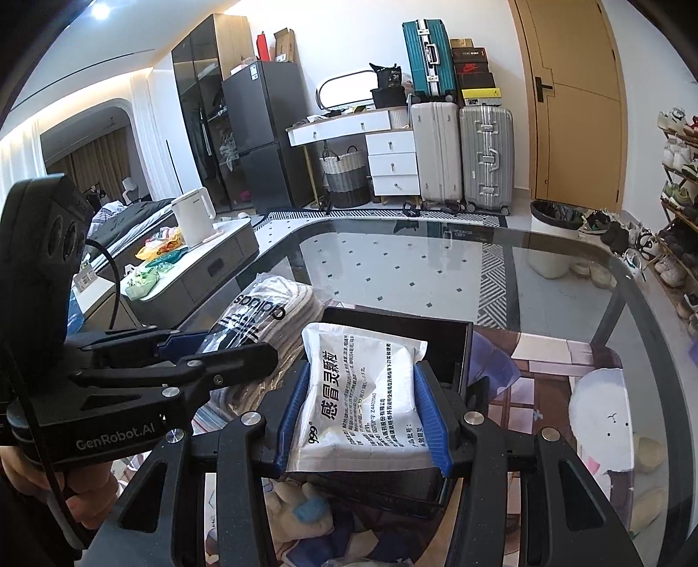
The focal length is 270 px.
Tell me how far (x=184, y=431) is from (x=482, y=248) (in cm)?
44.7

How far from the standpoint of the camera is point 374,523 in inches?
5.21

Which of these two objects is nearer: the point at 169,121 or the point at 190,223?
the point at 190,223

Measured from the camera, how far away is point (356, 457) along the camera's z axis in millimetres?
81

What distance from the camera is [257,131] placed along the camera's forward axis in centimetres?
179.3

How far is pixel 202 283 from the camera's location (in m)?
0.847

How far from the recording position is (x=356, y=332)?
0.413 feet

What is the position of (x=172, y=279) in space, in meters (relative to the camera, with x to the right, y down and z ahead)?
(-0.642, -0.080, 0.739)

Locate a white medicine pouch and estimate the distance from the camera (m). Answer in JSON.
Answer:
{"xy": [361, 393], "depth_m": 0.104}

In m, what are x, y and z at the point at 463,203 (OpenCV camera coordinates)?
(0.689, -0.679, 1.654)

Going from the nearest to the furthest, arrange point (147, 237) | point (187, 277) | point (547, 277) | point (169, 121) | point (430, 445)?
point (430, 445) → point (547, 277) → point (187, 277) → point (147, 237) → point (169, 121)

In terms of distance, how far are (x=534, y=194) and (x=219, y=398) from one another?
7.777 feet

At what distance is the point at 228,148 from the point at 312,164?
0.960m

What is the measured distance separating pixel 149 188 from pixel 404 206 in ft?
10.940

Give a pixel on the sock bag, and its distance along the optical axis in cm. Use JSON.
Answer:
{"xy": [270, 314], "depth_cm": 14.5}

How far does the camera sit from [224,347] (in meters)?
0.134

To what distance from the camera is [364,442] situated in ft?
0.284

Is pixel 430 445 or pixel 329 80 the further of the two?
pixel 329 80

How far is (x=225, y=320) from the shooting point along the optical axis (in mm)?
146
